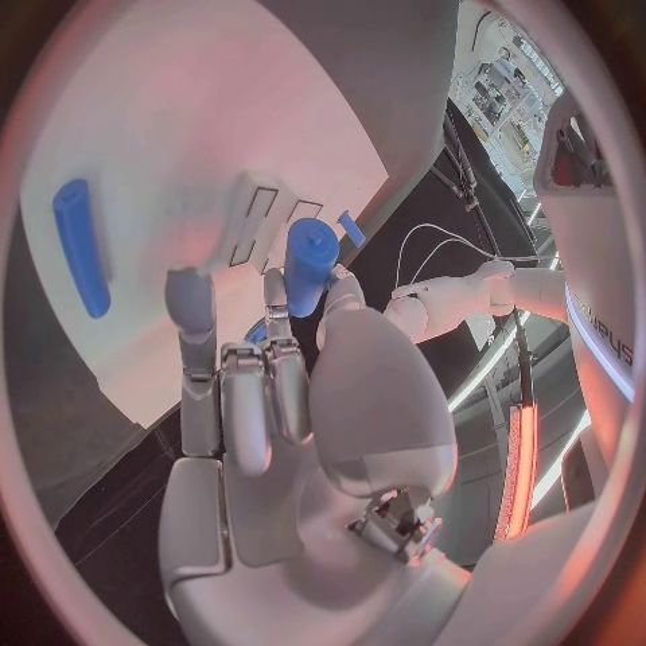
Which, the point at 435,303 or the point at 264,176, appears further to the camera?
the point at 435,303

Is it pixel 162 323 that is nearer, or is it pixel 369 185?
pixel 162 323

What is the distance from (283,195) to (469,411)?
3.432 meters

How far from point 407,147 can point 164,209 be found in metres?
0.321

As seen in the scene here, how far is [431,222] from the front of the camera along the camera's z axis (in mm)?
587

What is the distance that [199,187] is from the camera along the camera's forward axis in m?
0.068

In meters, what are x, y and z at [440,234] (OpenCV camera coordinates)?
(0.491, -0.278, 0.592)

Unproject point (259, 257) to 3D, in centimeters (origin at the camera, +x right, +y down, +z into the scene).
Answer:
(-4.7, -4.1, 13.8)

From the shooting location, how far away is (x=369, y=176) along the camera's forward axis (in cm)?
20.9

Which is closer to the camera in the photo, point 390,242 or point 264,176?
point 264,176

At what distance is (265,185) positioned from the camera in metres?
0.092

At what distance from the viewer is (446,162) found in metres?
0.495

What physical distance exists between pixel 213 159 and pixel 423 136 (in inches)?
13.67

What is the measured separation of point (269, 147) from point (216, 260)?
7.3 centimetres

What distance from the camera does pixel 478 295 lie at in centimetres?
34.4

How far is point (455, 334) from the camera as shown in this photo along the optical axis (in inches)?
37.25

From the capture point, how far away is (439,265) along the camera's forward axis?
0.643 metres
